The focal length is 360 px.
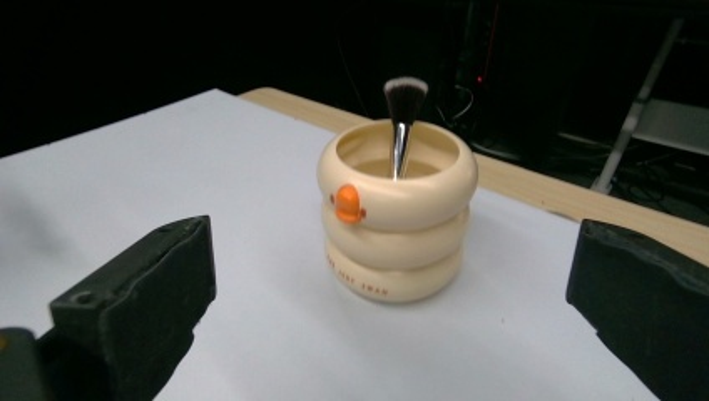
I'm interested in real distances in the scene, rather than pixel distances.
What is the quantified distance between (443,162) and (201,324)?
0.665 feet

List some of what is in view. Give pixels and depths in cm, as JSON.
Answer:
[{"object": "makeup brush", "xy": [402, 124], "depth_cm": 24.9}, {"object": "cup", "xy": [397, 219], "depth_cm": 20.5}]

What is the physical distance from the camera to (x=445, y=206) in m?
0.21

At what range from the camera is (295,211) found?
340 mm

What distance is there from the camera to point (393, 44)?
1.31 meters

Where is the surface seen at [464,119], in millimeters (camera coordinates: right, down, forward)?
(489, -360, 1615)

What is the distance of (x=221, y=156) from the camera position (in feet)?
1.41

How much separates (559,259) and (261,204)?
0.26m

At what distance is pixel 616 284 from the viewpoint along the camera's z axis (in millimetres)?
75

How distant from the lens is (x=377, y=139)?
0.27 m

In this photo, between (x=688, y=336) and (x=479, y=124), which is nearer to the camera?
(x=688, y=336)

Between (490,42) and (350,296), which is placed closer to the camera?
(350,296)

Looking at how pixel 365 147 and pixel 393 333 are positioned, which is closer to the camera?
pixel 393 333

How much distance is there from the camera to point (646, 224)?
1.121 feet

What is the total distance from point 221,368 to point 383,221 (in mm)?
133

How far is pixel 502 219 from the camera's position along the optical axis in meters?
0.32

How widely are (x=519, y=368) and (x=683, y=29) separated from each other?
1426 mm

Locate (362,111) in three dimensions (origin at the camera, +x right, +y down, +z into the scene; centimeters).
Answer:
(3.4, -37.6, 153.4)
